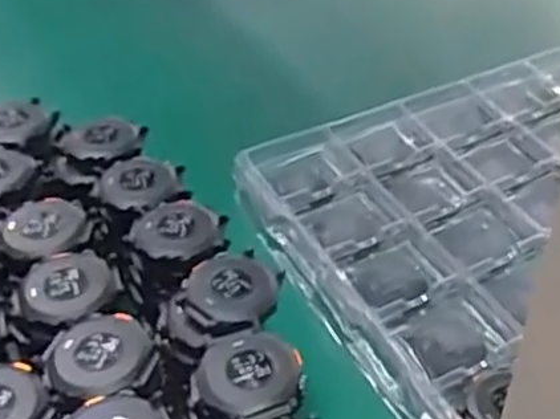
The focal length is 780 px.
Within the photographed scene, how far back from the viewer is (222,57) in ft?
3.940

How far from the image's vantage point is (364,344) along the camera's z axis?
47.8 centimetres

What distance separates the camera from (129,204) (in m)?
0.484

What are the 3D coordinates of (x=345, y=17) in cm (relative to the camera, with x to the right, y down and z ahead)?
(9.7, -28.5, 115.1)

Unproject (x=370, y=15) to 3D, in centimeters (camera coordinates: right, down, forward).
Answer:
(13.6, -29.2, 115.5)

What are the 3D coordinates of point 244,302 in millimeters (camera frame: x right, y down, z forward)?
(-18, 48, 417)

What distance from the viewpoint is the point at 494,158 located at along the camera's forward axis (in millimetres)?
622

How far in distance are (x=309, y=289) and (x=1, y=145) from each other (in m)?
0.217

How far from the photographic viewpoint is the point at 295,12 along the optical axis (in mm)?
1096

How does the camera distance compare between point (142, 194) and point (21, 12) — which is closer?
point (142, 194)

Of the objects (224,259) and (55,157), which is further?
(55,157)

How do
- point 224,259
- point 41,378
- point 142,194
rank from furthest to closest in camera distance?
point 142,194
point 224,259
point 41,378

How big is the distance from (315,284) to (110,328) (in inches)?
5.91

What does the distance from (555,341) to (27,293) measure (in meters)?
0.273

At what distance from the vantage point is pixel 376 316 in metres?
0.478

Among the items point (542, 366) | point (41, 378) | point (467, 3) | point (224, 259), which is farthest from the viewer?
point (467, 3)

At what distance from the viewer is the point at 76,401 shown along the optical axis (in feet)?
1.232

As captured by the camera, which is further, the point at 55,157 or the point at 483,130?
the point at 483,130

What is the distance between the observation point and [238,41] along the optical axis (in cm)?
115.4

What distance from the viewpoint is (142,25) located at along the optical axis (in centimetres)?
111.0

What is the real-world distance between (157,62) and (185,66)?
0.136 feet

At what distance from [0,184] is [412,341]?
10.50 inches

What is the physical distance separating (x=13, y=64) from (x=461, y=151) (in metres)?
0.832
